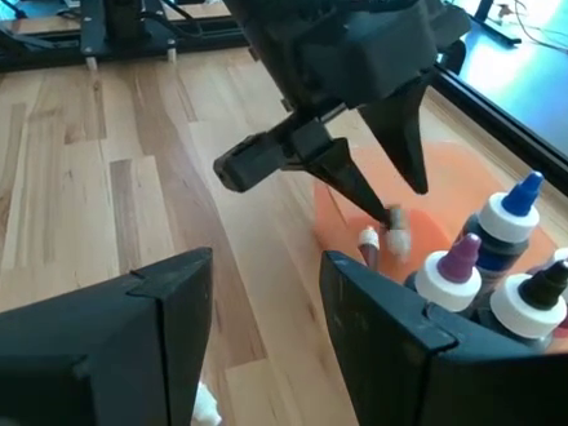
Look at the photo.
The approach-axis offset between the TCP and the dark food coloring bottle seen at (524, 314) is 6.3 cm.
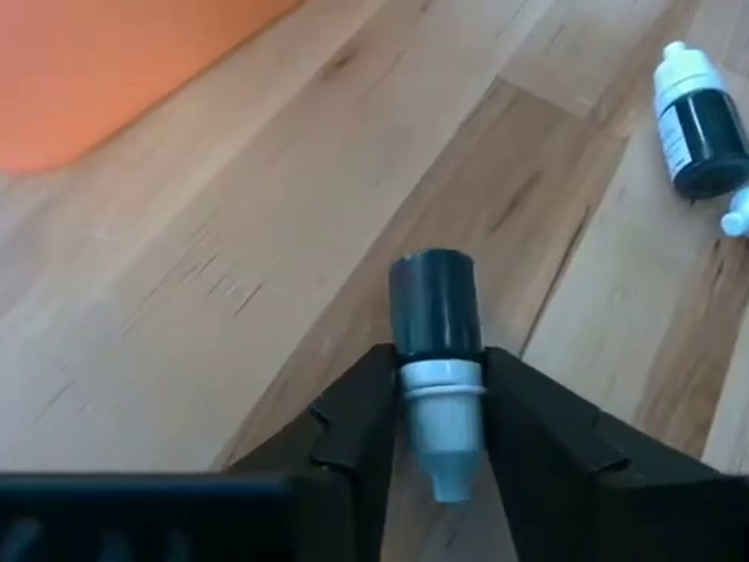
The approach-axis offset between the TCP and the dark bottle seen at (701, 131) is 4.0 cm.
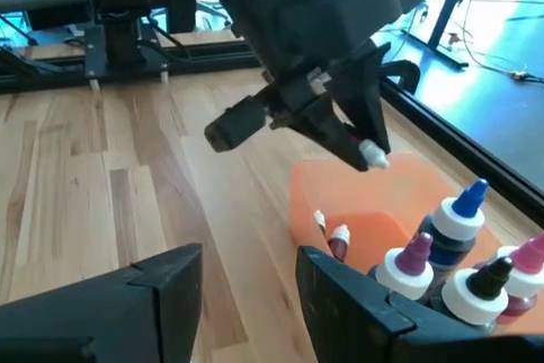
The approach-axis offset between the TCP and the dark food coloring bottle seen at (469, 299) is 6.5 cm.
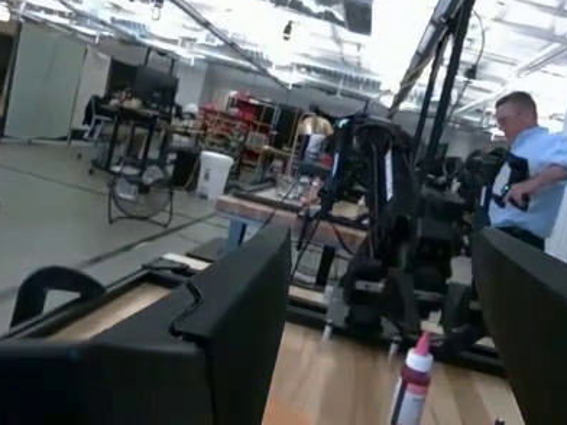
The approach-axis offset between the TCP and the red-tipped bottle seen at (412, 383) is 29.7 cm.
